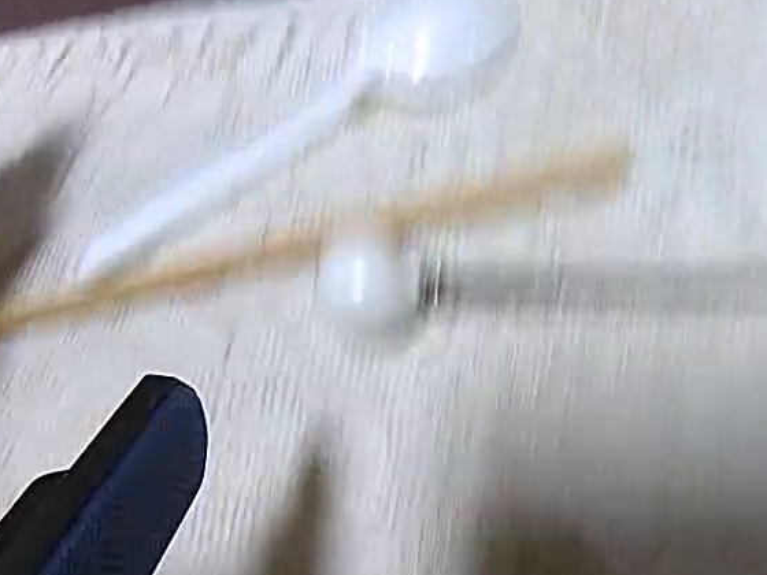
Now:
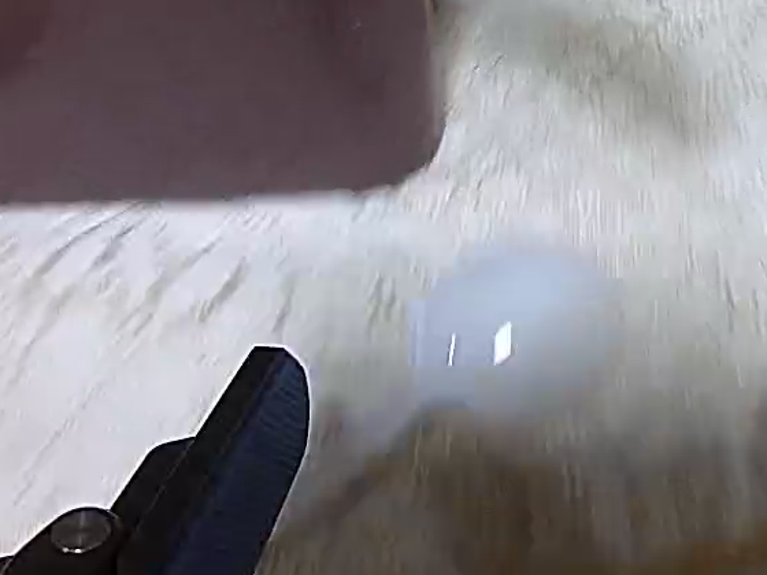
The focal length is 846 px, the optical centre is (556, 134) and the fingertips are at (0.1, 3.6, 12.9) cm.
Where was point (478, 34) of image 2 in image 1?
out of view
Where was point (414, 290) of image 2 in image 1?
[369, 18]
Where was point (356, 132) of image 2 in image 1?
out of view
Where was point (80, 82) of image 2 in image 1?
out of view
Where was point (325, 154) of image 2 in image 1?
out of view
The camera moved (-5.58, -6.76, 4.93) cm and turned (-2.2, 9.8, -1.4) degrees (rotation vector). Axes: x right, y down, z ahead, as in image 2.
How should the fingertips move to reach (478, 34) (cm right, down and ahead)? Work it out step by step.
In image 1: out of view, so can't triangulate
Depth ≈ 19.3 cm
Right of the camera = (x - centre x) × depth / focal length = (478 - 556) × 19.3 / 846 = -1.8 cm
Down from the camera = (y - centre y) × depth / focal length = (34 - 134) × 19.3 / 846 = -2.3 cm
Offset = (right, down, depth) - fingertips = (-1.8, -2.3, 19.3) - (0.1, 3.6, 12.9) = (-1.9, -5.9, 6.4) cm
Between the fingers? no
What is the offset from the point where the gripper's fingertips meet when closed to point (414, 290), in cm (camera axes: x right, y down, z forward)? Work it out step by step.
In image 1: (369, 18)
Lens distortion: small
Without the rotation = (369, 18) rotated by (2.2, -9.8, 1.4) degrees = (211, -29)
Disparity in y = -29 - 290 = -319 px
Pixels from centre = -29 - 134 = -163 px
Depth = (focal length × move down - pixels from centre × move ahead) / disparity = (846 × (-6.76) - (-163) × 4.93) / (-319) = (-5718.96 - (-803.59)) / (-319) = -4915.37 / (-319) = 15.4 cm
Right of the camera = (x - centre x) × depth / focal length = (414 - 556) × 15.4 / 846 = -2.6 cm
Down from the camera = (y - centre y) × depth / focal length = (290 - 134) × 15.4 / 846 = 2.8 cm
Offset = (right, down, depth) - fingertips = (-2.6, 2.8, 15.4) - (0.1, 3.6, 12.9) = (-2.7, -0.8, 2.5) cm
Between the fingers? no
